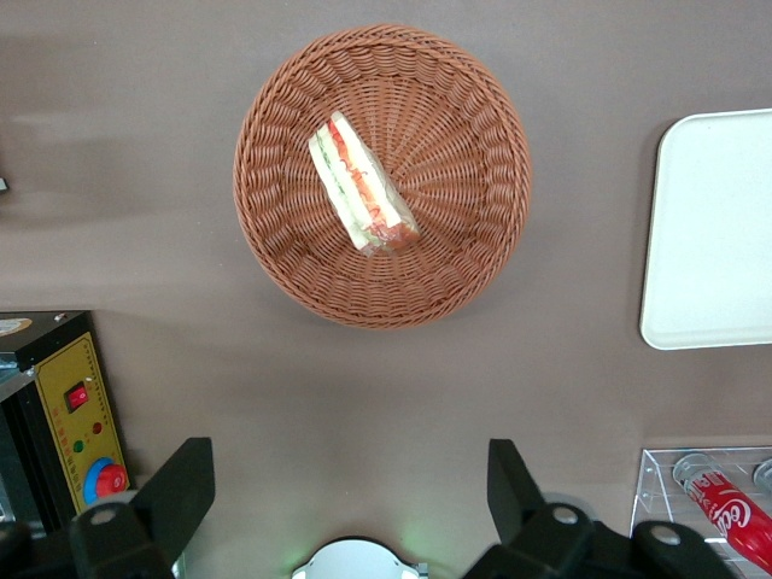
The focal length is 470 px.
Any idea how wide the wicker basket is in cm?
29.0
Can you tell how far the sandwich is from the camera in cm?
41.4
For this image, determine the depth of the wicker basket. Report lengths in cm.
50.6
